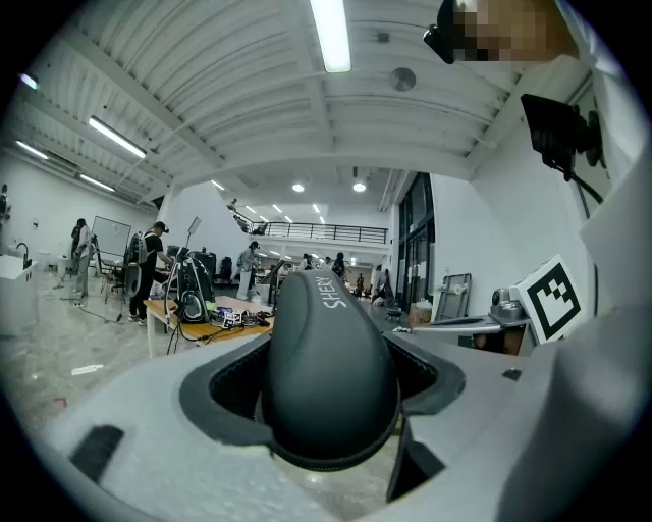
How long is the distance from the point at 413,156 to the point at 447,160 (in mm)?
495

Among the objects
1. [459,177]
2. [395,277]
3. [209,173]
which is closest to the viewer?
[459,177]

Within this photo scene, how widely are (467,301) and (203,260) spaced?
17.763 feet

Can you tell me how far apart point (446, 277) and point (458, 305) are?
1.882ft

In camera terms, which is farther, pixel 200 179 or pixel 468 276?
pixel 200 179

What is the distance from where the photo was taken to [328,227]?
6.893m

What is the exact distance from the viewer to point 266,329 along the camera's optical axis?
3.139 ft

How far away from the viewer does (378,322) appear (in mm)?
3211

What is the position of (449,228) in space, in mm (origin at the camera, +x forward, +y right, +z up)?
(2169, 2094, 533)

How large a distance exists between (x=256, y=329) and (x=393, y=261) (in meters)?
5.749

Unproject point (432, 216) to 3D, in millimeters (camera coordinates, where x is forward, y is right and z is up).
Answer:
(3215, 2570, 1056)

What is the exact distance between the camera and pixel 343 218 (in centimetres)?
685.1

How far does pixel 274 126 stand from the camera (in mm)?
1585

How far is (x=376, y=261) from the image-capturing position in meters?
6.607

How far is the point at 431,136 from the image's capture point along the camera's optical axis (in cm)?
136.0

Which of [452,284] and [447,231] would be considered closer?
[452,284]

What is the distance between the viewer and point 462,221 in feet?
6.110
